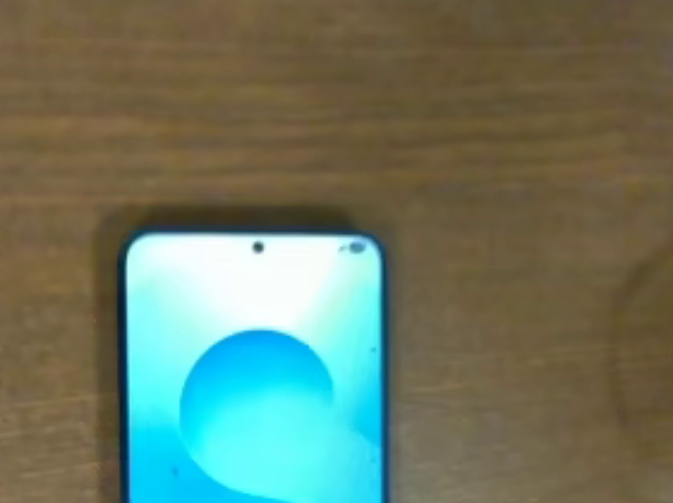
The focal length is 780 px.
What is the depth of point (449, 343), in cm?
24.4
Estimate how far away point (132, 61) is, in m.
0.22
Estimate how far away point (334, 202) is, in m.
0.23
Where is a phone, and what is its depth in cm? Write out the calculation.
Pixel: (252, 305)
Opposite edges: (125, 488), (386, 488)
Size in the image = 386 - 125 = 261 px
Real size ≈ 7.5 cm
Depth = focal length * real size / size in the image = 780 * 7.5 / 261 = 22.4 cm
